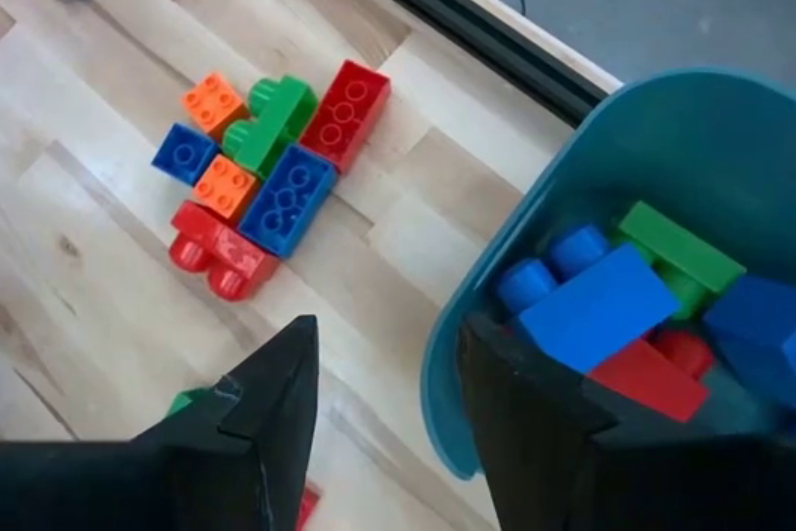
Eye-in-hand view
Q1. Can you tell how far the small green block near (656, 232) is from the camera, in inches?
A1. approximately 10.0 inches

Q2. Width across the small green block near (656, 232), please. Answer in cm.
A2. approximately 1.9 centimetres

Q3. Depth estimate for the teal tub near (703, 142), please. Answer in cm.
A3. approximately 21.0 centimetres

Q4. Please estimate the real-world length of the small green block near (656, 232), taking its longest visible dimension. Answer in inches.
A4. approximately 2.4 inches

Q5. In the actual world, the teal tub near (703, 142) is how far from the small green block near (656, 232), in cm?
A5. approximately 5.8 centimetres

